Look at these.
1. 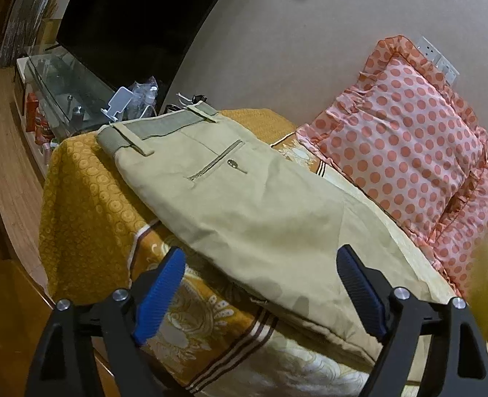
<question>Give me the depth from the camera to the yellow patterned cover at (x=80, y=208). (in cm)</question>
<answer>roughly 16.6 cm</answer>
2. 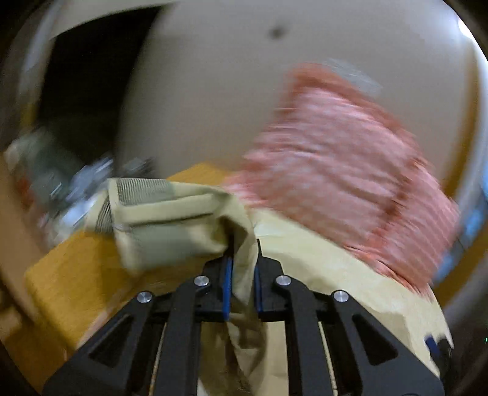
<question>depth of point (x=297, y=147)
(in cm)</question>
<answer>roughly 48.3 cm</answer>
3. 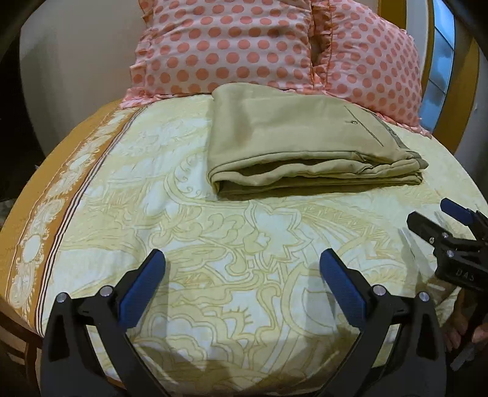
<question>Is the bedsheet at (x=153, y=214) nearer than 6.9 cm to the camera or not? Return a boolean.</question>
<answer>false</answer>
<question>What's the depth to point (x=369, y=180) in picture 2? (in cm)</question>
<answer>roughly 45.0 cm</answer>
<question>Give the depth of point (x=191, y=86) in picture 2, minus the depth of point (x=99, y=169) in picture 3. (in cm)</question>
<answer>41.0 cm</answer>
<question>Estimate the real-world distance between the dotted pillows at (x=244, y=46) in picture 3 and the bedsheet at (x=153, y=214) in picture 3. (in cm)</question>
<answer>roughly 40.2 cm</answer>
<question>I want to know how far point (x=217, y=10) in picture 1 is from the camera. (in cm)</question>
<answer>roughly 59.8 cm</answer>
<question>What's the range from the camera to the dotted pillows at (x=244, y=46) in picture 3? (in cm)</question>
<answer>roughly 31.3 cm</answer>
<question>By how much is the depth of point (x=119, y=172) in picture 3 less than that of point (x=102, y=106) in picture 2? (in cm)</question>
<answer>30.7 cm</answer>
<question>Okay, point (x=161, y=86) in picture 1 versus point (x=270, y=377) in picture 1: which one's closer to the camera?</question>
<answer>point (x=270, y=377) in picture 1</answer>
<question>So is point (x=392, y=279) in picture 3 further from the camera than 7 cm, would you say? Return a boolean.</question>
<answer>true</answer>
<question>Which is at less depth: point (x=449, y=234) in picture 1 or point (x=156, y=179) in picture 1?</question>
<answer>point (x=156, y=179) in picture 1</answer>
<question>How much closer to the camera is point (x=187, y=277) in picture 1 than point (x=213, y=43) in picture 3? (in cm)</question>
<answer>16.3 cm</answer>
